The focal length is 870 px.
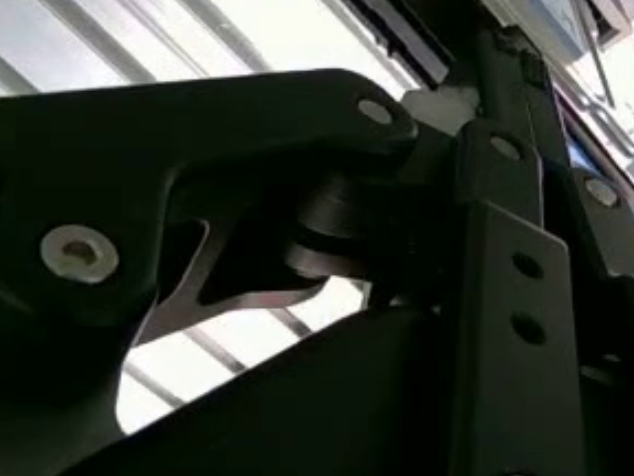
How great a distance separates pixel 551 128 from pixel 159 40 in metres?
0.230

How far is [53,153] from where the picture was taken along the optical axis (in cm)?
8.7

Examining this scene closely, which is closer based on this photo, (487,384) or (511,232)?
(487,384)

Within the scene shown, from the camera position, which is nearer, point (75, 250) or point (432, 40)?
point (75, 250)

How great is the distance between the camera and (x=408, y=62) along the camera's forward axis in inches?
6.38

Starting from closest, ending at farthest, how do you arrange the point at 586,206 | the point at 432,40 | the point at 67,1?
the point at 586,206 → the point at 432,40 → the point at 67,1

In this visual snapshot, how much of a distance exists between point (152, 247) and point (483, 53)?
0.086m

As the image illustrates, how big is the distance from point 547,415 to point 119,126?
0.052m

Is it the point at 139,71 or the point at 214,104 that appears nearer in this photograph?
the point at 214,104

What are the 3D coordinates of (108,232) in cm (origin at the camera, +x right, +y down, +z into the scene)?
(-1.8, -0.1, 8.2)

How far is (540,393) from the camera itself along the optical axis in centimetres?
7.7

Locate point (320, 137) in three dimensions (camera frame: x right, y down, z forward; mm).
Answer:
(1, -12, 104)

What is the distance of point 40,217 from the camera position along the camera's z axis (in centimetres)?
8.1

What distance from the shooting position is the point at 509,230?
9.7 cm

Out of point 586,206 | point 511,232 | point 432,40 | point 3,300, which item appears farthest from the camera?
point 432,40

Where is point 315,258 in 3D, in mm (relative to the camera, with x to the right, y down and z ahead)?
(0, 2, 113)

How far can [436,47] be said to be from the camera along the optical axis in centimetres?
15.9

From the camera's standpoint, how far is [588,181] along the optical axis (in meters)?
0.125

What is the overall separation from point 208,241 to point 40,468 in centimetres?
3.5

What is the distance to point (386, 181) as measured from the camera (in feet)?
0.361

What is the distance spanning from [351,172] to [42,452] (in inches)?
1.93

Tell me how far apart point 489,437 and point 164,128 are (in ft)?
0.158

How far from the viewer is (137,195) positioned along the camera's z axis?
0.285 feet
